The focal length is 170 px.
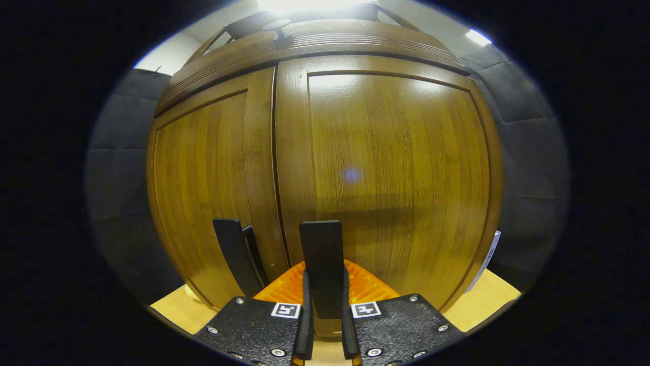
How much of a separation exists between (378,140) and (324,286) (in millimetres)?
148

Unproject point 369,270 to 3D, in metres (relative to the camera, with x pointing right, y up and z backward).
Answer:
(0.045, -0.097, -0.144)

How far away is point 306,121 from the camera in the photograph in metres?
0.13

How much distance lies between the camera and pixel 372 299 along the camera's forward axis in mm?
68

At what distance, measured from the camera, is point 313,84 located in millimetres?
126

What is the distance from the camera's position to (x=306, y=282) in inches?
3.80

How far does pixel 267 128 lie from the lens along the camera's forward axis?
133 mm

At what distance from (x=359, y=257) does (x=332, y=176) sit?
0.302ft

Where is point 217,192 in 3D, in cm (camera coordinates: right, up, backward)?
(-11.4, -0.7, -14.5)

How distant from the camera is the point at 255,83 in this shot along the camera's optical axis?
130 millimetres

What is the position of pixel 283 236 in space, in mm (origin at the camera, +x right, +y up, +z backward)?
(-40, -53, -145)

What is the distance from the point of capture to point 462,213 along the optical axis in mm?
130

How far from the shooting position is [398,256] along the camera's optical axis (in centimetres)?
14.1

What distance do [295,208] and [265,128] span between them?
3.42 inches

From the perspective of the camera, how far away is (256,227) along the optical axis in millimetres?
145

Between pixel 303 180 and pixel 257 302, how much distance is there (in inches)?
4.28

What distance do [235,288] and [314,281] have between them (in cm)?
14.7

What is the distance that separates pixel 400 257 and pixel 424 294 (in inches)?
4.05
